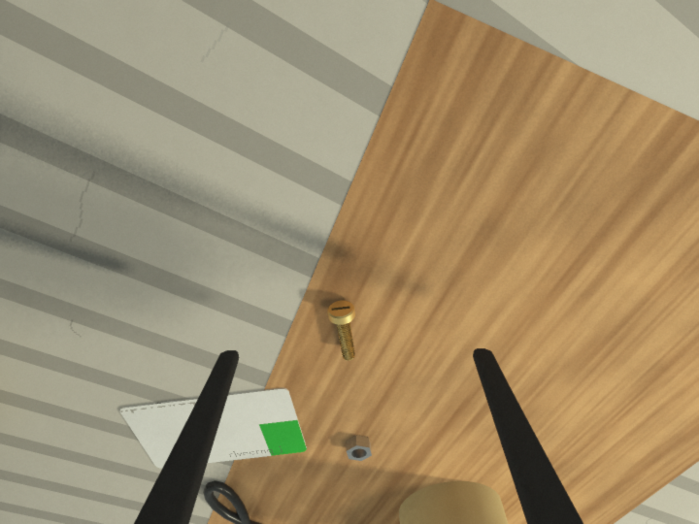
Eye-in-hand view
Prompt: Give me the depth of the spot at 40,203. Report lengths in inches.
Response: The camera is 6.8 inches from the spot at 40,203.

Prompt: Work out how far left or right the bolt is from the claw. Report lengths in inches.
Response: Just about 0.2 inches left.

Prompt: With respect to the gripper, is the card located on the left or on the right?
Response: Left, no doubt.

Prompt: need to line up on the nut, how much each way
Report lengths in inches.
Response: 0.1 inches right and 3.8 inches down, then it's aligned.

Prompt: The spot at 405,44 sideways from the fingers: how far, in inches?
Response: It's 0.6 inches right.

Prompt: In the gripper's camera frame: up or down to point at the card?
Response: Shift down, then it points at the card.

